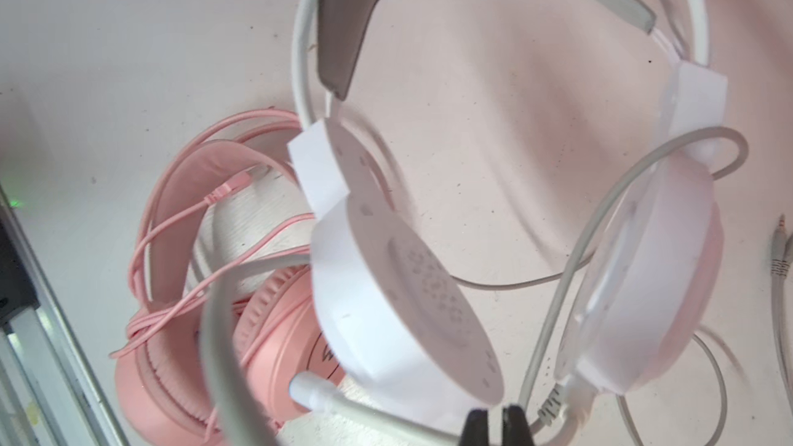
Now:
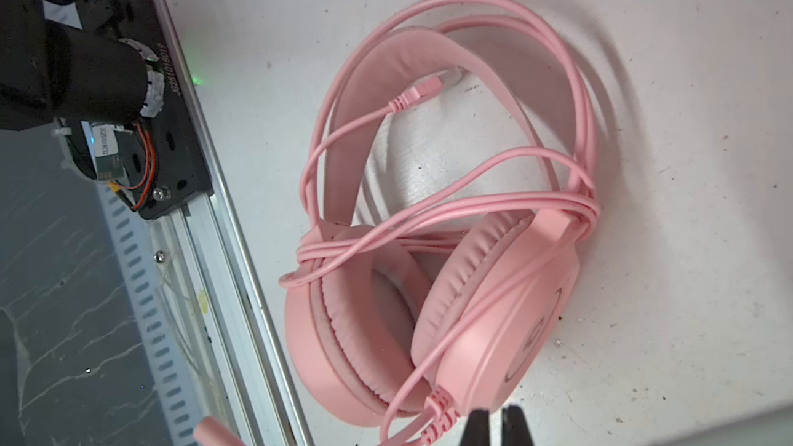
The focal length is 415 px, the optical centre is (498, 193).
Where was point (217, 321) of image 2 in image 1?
[50, 430]
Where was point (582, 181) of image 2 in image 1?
hidden
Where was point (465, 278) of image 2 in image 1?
[259, 312]
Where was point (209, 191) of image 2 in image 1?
[34, 304]
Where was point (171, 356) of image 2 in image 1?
out of view
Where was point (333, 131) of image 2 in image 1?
[155, 227]
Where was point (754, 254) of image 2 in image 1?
[489, 258]
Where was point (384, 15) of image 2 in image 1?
[199, 128]
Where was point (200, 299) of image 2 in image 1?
[28, 412]
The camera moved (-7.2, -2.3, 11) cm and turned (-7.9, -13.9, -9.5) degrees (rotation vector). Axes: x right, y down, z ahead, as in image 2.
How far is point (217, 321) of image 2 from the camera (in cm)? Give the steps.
Same point in image 1: (50, 430)
Lens distortion: small, but non-square pixels can throw off triangulation
Depth: about 33.5 cm
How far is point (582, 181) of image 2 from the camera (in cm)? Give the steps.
Same point in image 1: hidden, so can't triangulate
Depth: about 20.5 cm
